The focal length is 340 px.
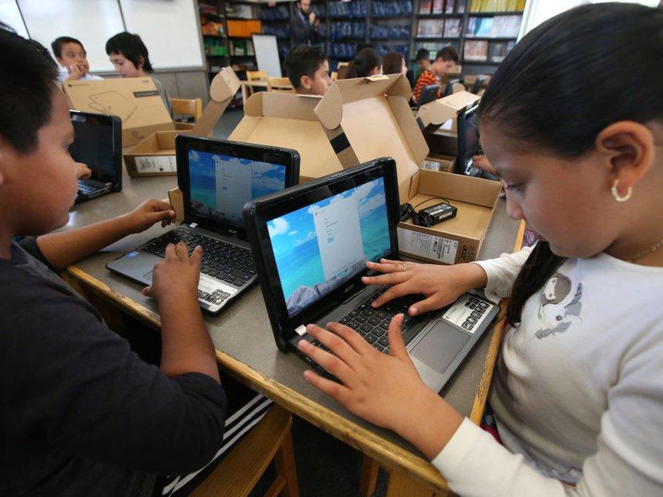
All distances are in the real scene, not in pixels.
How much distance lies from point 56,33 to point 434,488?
5.86 metres

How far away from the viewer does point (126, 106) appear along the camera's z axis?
1.93m

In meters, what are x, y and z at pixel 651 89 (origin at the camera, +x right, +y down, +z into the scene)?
(0.34, -0.17, 0.36)

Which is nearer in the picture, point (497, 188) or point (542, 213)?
point (542, 213)

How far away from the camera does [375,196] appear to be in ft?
2.50

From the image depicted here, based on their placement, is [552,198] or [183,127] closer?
[552,198]

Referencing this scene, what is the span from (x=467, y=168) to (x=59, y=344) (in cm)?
160

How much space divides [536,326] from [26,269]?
0.81m

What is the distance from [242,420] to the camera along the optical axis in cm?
76

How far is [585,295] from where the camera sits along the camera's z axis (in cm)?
52

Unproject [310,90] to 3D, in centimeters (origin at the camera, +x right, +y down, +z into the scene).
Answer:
(-15, -114, 250)

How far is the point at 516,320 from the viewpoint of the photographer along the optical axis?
70cm

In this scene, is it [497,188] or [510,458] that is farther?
[497,188]

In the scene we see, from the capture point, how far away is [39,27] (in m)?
4.08

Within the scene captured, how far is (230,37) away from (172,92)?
1.80m

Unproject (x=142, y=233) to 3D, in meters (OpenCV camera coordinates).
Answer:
(-0.57, -0.04, 1.06)

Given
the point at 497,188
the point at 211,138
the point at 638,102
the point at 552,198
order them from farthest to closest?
the point at 497,188 → the point at 211,138 → the point at 552,198 → the point at 638,102

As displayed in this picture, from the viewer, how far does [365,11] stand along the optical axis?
572 centimetres

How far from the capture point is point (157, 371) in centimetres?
49

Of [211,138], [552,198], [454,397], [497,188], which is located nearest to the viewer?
[552,198]

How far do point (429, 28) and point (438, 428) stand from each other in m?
6.25

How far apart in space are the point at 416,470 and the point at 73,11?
19.5 feet

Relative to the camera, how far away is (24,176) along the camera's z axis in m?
0.48
